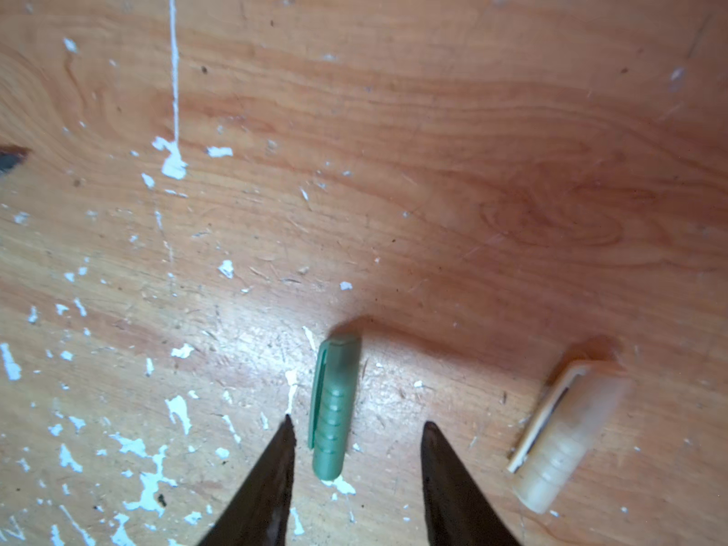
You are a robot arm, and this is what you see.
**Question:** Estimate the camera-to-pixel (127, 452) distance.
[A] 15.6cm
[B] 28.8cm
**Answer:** A

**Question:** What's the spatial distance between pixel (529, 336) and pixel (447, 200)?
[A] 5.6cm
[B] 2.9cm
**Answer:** A

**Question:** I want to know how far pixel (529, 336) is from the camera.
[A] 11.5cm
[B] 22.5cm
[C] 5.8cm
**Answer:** A

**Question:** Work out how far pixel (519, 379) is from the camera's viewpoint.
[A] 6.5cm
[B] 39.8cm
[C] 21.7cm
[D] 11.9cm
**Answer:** D

